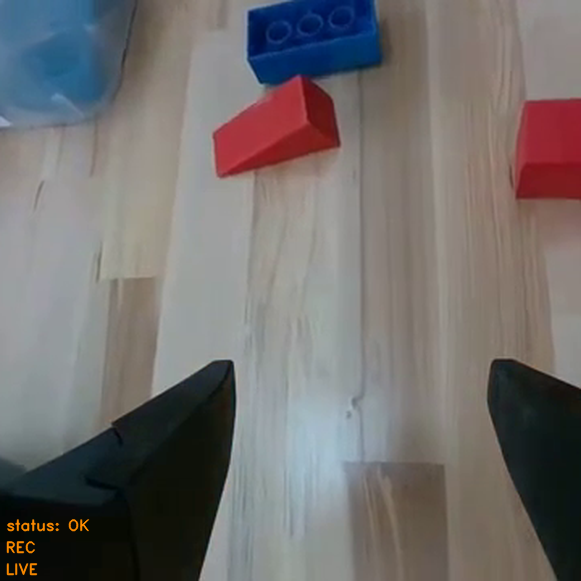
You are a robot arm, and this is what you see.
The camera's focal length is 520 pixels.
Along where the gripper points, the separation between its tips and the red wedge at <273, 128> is sixteen centimetres.
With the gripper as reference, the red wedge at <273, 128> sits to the left.
